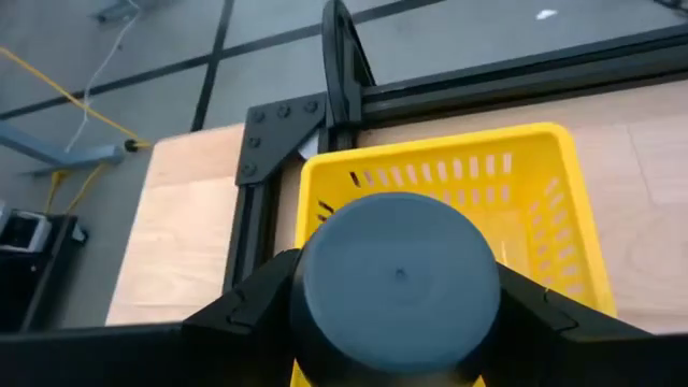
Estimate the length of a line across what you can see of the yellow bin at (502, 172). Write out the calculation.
True size ≈ 11.8 cm
Edge pixels: (310, 160), (593, 221)
Size in pixels = √((593 - 310)² + (221 - 160)²) = 289 px
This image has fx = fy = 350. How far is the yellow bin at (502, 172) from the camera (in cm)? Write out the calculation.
Depth = focal length · true size / size in pixels = 350 · 11.8 / 289 = 14.3 cm
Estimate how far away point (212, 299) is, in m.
0.224
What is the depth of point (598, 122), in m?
0.184
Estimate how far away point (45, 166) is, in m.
1.748
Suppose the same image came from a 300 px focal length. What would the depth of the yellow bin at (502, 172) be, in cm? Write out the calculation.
Depth = focal length · true size / size in pixels = 300 · 11.8 / 289 = 12.2 cm
